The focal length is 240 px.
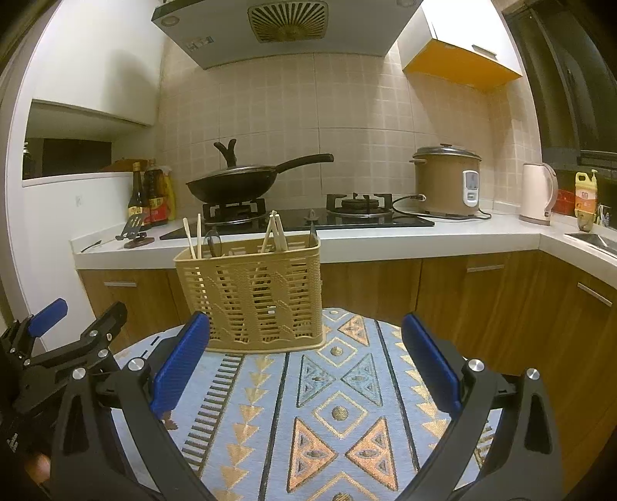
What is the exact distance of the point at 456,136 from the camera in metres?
0.919

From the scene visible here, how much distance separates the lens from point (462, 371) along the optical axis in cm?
6.4

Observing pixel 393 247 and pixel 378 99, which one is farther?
pixel 378 99

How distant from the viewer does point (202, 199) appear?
695mm

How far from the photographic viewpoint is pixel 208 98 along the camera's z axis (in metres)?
0.883

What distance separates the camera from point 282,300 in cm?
28.3

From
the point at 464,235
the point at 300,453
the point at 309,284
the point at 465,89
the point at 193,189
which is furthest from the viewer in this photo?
the point at 465,89

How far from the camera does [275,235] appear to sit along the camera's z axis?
0.248 metres

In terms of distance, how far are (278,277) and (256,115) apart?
92.2cm

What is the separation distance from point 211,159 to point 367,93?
2.536 feet

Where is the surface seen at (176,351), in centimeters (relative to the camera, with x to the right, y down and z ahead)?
(-5.1, 3.9, 7.7)

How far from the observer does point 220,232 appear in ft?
1.871

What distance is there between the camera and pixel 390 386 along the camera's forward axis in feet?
0.743

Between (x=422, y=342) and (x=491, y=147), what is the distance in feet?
4.603

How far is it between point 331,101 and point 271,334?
0.989 metres

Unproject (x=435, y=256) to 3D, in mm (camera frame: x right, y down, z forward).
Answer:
(282, 12, 469)

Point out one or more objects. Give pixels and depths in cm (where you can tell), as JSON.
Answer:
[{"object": "kettle", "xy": [538, 193]}, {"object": "rice cooker", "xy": [447, 185], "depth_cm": 67.1}]

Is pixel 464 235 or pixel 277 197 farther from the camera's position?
pixel 277 197
